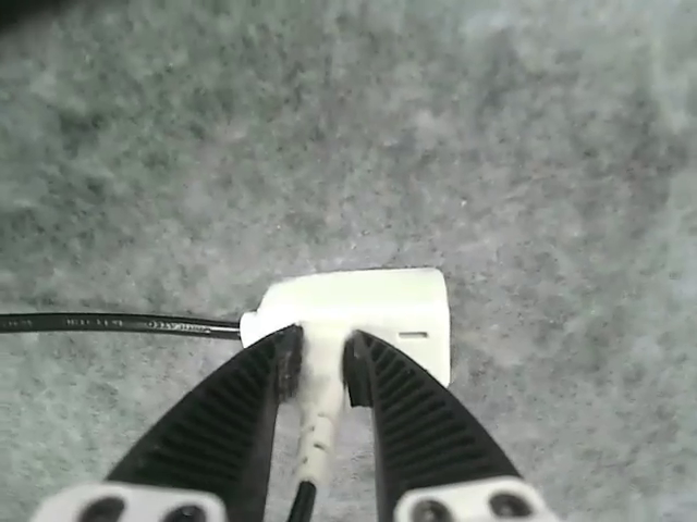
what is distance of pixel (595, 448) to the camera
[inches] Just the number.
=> 5.6
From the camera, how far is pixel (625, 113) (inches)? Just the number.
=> 3.7
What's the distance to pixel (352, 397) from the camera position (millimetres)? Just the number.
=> 120
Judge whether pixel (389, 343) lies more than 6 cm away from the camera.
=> yep
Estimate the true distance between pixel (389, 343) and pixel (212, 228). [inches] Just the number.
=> 2.0
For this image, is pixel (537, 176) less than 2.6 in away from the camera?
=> nope
